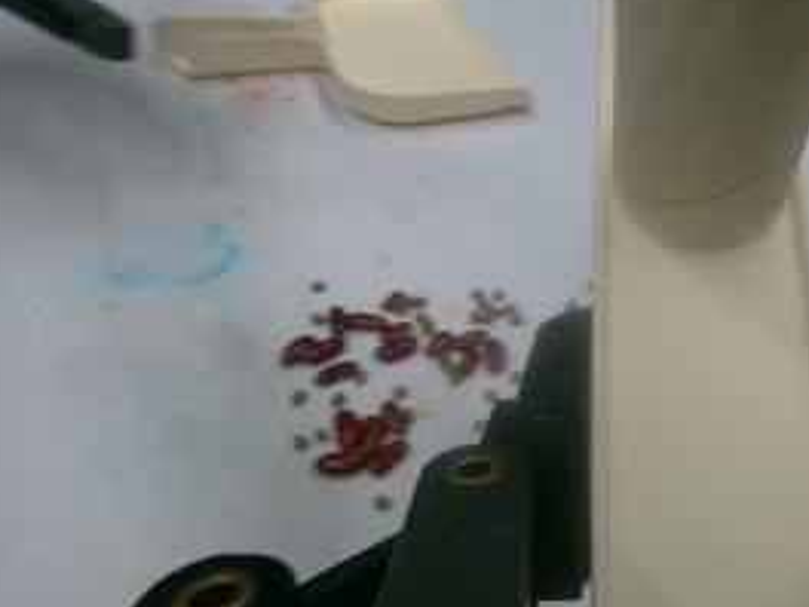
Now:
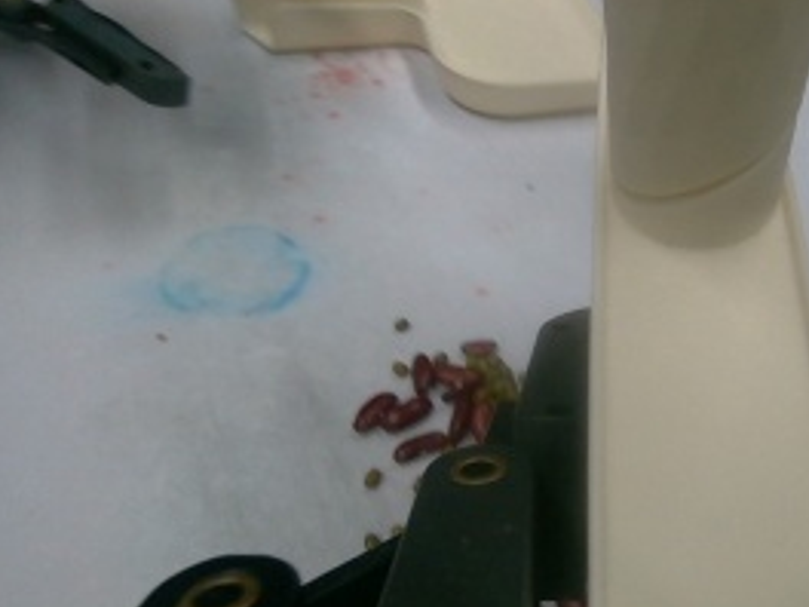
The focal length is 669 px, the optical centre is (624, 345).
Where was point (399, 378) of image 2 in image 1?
[318, 325]
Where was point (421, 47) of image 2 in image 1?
[325, 70]
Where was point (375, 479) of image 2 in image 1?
[300, 398]
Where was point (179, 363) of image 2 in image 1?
[128, 323]
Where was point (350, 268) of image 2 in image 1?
[272, 246]
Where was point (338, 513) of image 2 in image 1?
[270, 423]
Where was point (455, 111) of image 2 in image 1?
[358, 121]
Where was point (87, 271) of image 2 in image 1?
[39, 258]
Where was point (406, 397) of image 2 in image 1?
[323, 337]
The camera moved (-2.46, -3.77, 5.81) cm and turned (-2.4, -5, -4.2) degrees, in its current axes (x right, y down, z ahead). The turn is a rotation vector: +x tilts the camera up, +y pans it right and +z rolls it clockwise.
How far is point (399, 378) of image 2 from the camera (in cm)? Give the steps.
In image 1: (318, 325)
Lens distortion: small
With the camera's turn undone = (318, 325) rotated by (2.4, 5, 4.2) degrees = (388, 279)
Parallax in y = 279 − 378 = -99 px
Pixels from centre = 279 − 345 = -66 px
Depth = (focal length × move down − pixels from centre × move ahead) ÷ parallax = (669 × (-3.77) − (-66) × 5.81) ÷ (-99) = (-2522.13 − (-383.46)) ÷ (-99) = -2138.67 ÷ (-99) = 21.6 cm
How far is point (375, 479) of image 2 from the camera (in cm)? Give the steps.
In image 1: (300, 398)
Lens distortion: small
With the camera's turn undone = (300, 398) rotated by (2.4, 5, 4.2) degrees = (368, 348)
Parallax in y = 348 − 479 = -131 px
Pixels from centre = 348 − 345 = 3 px
Depth = (focal length × move down − pixels from centre × move ahead) ÷ parallax = (669 × (-3.77) − 3 × 5.81) ÷ (-131) = (-2522.13 − 17.43) ÷ (-131) = -2539.56 ÷ (-131) = 19.4 cm
